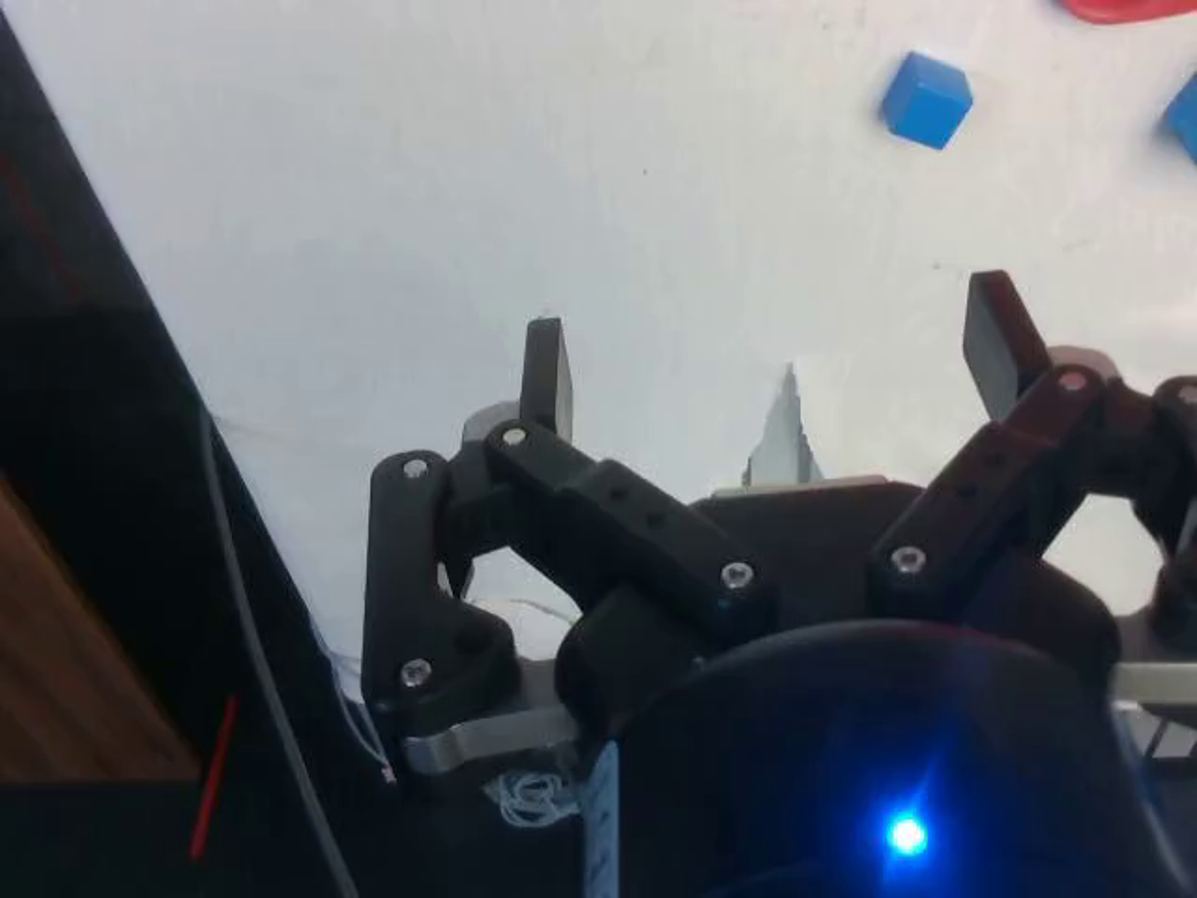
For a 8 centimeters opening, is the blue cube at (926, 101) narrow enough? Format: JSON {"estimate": true}
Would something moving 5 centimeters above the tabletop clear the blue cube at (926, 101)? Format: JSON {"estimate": true}
